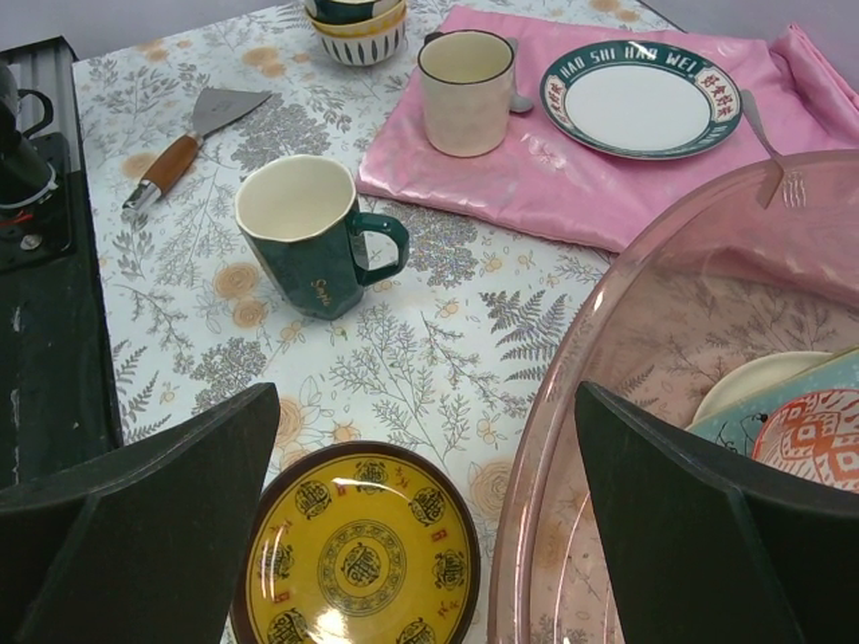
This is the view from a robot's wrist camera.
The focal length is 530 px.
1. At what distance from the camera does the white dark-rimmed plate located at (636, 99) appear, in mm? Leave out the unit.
554
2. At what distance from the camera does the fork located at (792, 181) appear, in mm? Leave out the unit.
284
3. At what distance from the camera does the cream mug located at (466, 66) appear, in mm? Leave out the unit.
521
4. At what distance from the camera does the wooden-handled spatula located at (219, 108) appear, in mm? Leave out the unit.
602
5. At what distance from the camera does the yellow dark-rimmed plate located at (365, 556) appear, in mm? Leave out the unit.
326
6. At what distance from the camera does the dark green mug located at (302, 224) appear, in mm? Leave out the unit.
377
